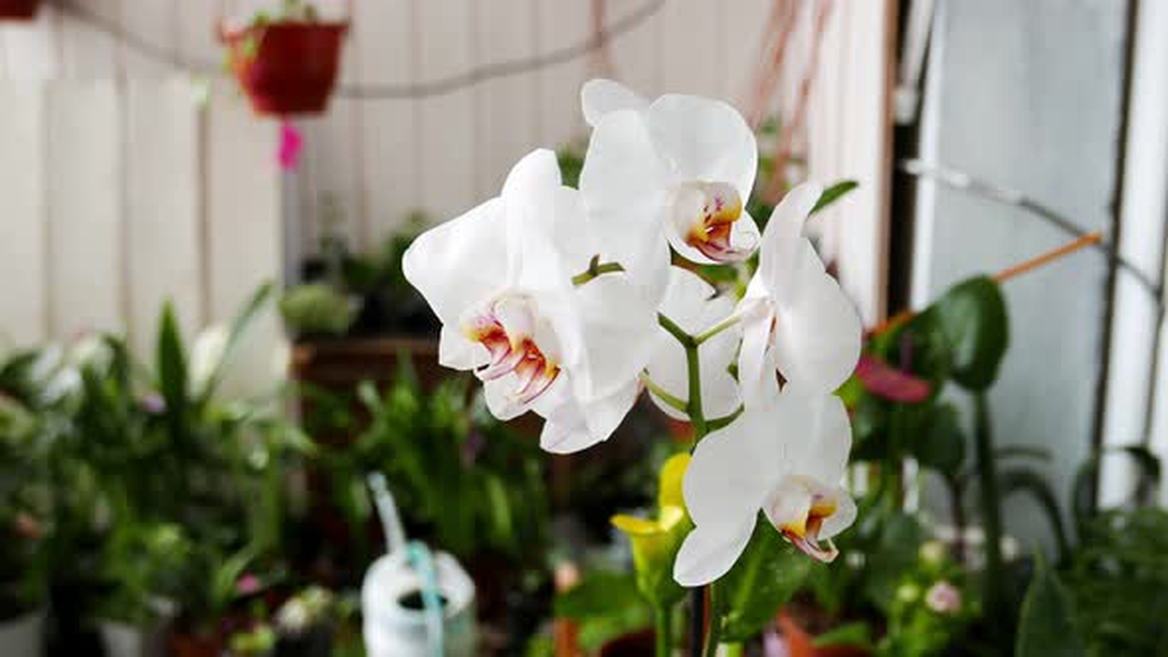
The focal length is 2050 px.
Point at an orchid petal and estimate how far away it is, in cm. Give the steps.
Location: (454, 258)
Opposite edges: (428, 301), (501, 204)
Size in the image = √((501 - 428)² + (301 - 204)²) = 121 px
True size ≈ 4.5 cm
Distance = focal length · true size / size in the image = 2050 · 4.5 / 121 = 76.2 cm
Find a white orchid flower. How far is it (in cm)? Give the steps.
Location: (539, 305)
Opposite edges: (484, 206), (614, 428)
Size in the image = √((614 - 484)² + (428 - 206)²) = 257 px
True size ≈ 9.3 cm
Distance = focal length · true size / size in the image = 2050 · 9.3 / 257 = 74.2 cm
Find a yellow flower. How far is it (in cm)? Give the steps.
Location: (660, 537)
Opposite edges: (652, 602), (674, 456)
Size in the image = √((674 - 652)² + (602 - 456)²) = 148 px
True size ≈ 6.1 cm
Distance = focal length · true size / size in the image = 2050 · 6.1 / 148 = 84.5 cm
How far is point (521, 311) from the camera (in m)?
0.735
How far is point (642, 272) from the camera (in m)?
0.746
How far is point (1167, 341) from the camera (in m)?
1.250
